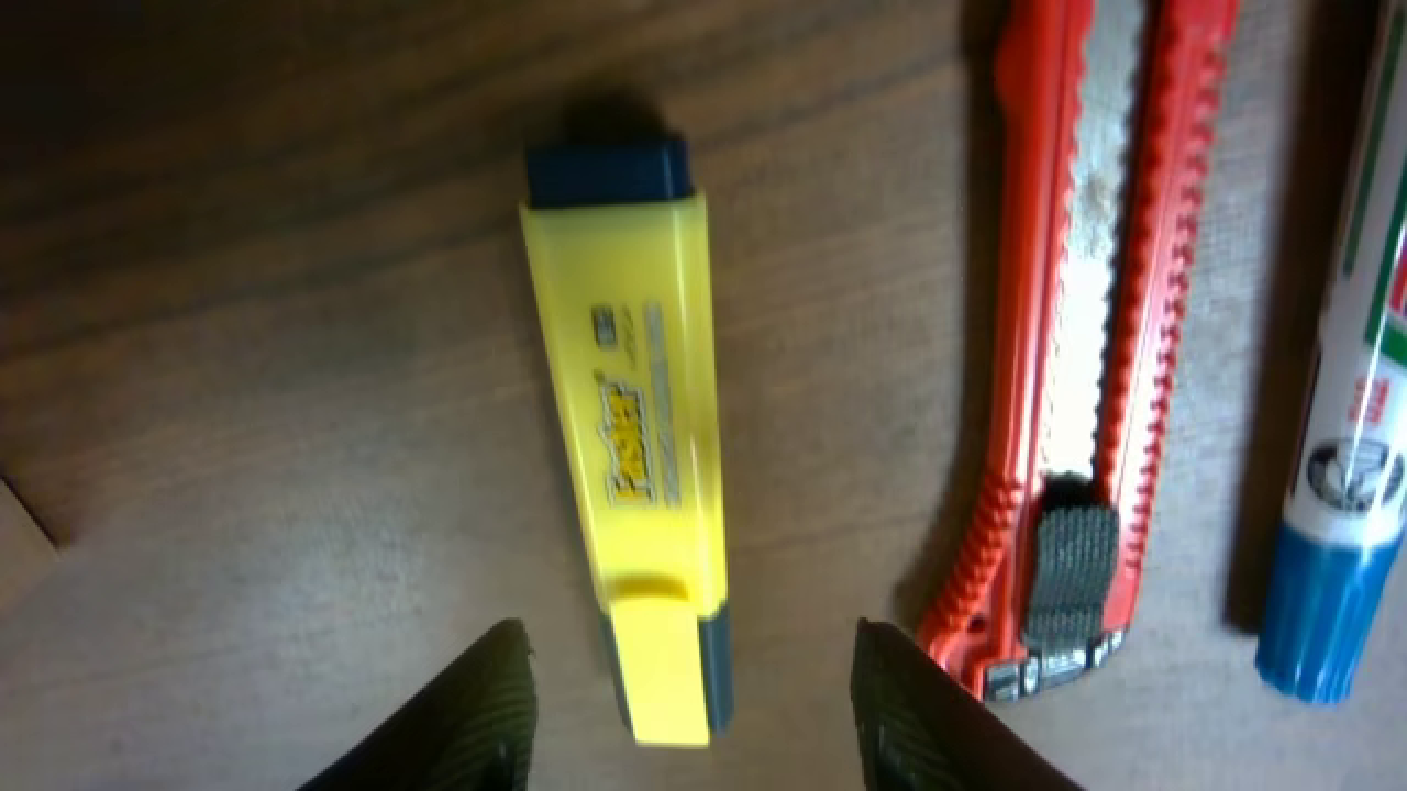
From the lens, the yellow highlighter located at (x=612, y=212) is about 9.5 centimetres away.
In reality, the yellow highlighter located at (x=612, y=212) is 2.4 centimetres wide.
